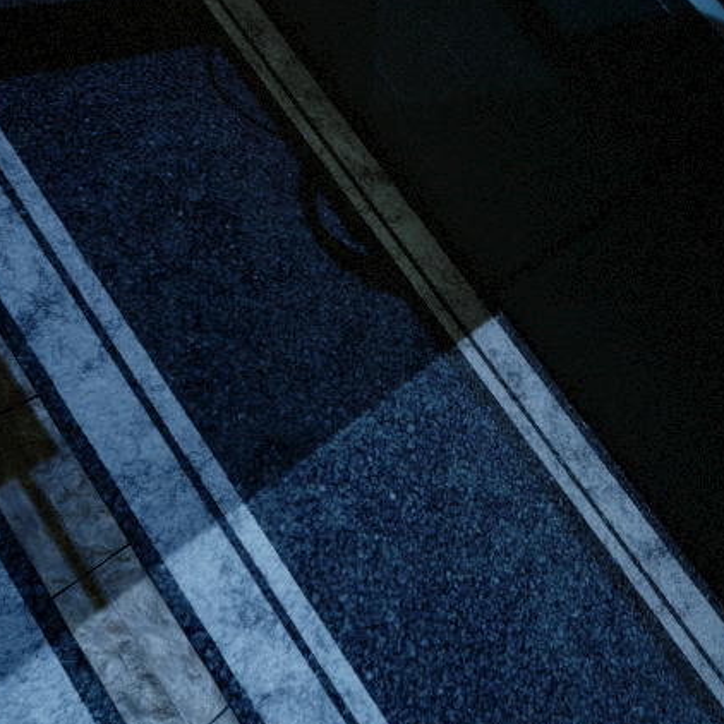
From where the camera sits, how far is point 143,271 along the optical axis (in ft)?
14.8

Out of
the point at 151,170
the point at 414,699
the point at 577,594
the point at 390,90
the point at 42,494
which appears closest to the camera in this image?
the point at 42,494

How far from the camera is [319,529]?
445cm

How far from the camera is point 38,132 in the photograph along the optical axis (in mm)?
4486

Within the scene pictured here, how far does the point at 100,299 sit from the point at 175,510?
1.78 m

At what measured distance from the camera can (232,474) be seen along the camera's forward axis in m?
4.27

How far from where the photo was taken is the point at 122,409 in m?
4.03

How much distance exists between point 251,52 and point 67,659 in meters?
6.09

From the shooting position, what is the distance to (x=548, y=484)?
227 inches

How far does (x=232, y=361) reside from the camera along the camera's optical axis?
460 cm

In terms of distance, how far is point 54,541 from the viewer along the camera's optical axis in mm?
3516

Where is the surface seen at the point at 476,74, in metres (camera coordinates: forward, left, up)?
(5.25, -1.07, 2.75)

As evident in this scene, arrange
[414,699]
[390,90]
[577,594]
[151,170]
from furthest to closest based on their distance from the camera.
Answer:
[390,90], [577,594], [151,170], [414,699]

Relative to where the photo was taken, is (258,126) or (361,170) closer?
(258,126)

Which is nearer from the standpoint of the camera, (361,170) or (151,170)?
(151,170)

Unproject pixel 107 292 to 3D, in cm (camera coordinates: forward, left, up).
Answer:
(429, 209, 57)

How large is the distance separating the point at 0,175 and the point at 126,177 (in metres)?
1.00

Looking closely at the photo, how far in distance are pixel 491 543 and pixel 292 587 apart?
6.43ft

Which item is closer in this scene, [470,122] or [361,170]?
[470,122]

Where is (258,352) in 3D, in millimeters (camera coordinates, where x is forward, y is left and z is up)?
(4746, 924, 91)

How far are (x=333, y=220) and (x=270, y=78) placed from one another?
75.9 inches

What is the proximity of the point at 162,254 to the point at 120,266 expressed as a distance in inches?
14.8

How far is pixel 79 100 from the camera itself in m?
4.79
